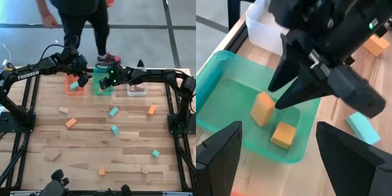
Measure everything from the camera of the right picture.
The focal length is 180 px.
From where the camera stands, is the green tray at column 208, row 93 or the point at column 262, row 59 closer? green tray at column 208, row 93
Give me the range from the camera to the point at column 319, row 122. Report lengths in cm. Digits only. 10.8
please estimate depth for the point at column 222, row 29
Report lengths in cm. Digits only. 151.4
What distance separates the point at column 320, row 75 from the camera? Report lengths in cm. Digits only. 19.8
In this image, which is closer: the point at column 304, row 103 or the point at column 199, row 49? point at column 304, row 103
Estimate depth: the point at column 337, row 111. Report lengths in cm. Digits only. 35.9
